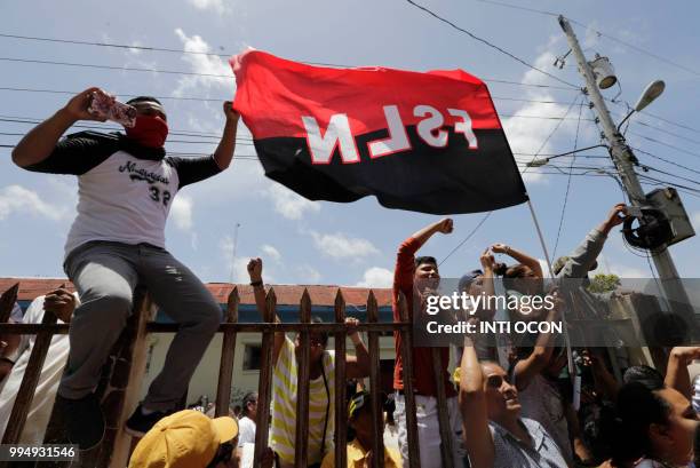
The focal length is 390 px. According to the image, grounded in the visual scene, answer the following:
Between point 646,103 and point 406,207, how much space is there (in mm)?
9141

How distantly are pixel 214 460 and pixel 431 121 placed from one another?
2.95 meters

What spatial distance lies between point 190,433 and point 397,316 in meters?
1.38

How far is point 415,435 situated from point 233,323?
1216 mm

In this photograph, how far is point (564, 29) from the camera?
33.4ft

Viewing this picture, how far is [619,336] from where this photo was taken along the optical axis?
428cm

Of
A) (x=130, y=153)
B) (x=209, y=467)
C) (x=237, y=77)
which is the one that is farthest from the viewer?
(x=237, y=77)

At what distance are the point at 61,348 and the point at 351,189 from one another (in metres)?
2.16

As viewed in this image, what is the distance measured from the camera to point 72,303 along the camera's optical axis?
2.11 meters

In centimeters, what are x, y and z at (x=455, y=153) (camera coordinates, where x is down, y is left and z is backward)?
(-69, -91, -338)

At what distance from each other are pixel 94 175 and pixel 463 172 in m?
2.63

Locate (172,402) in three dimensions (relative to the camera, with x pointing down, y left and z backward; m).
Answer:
(0.82, 0.87, -1.91)

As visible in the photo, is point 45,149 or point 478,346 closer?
point 45,149

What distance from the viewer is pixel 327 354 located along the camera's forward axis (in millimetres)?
2883

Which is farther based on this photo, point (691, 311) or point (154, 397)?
point (691, 311)

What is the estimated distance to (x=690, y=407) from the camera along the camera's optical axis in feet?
6.82

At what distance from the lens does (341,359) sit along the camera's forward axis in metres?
2.29

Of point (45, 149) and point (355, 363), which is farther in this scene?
point (355, 363)

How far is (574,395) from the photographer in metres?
2.85

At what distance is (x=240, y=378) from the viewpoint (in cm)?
1196

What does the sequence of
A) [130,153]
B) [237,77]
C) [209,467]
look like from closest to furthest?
[209,467] → [130,153] → [237,77]

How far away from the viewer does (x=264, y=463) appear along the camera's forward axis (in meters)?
2.09

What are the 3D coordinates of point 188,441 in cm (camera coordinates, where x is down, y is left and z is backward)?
(85, 67, -162)
